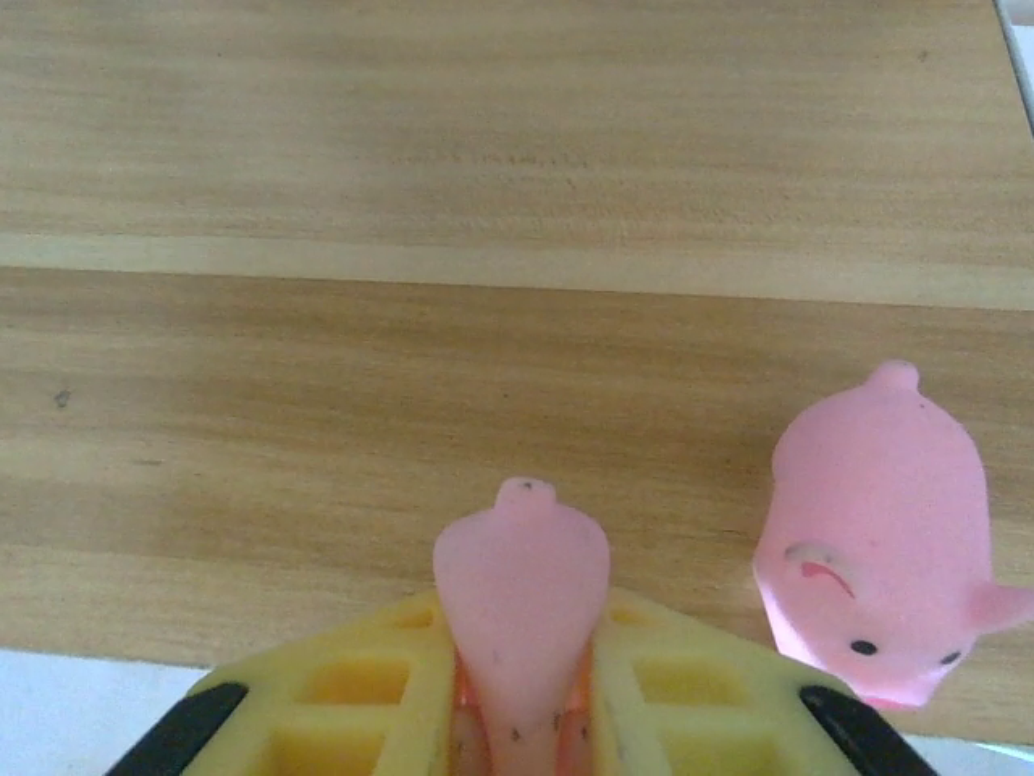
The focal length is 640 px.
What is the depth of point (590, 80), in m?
0.155
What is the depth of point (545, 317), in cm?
13.1
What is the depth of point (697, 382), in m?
0.124
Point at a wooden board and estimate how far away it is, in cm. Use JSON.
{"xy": [238, 459], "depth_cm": 12.3}
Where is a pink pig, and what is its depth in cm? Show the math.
Pixel: (874, 574)
Edge pixels: (767, 615), (984, 486)
Size in the image = √((984 − 767)² + (615 − 486)²) = 252 px
Actual size ≈ 3.5 cm
Depth = focal length × actual size / size in the image = 640 × 3.5 / 252 = 8.9 cm
